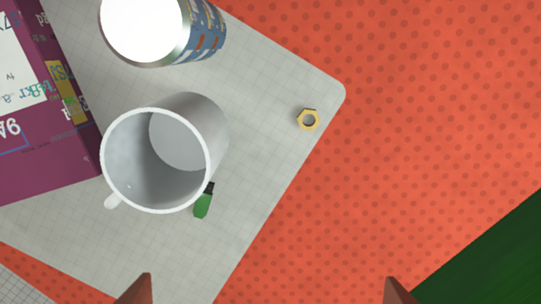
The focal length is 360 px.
What is the projected distance from the fingertips to the mug along the approach direction? Answer: It's 0.222 m.
From the wrist camera, does the can show up left or right of the gripper? Answer: Left, judging by the image.
Can you tell me the distance from the gripper's fingers to the nut? Answer: About 0.215 m.
What is the fingertip distance to point (72, 122)? Answer: 0.263 m.
To get my fingers lined up with the mug, which way and how far do I move sideways? Answer: Looks like 0.101 m left.
Along the gripper's pointing direction, how far is the fingertip plane from the can? Answer: 0.087 m from the fingertips.
What lateral offset do the fingertips have to make up to be aligned with the plug? Answer: It comes to 0.064 m left.
Quick one: depth of the plug? Answer: Roughly 0.366 m.
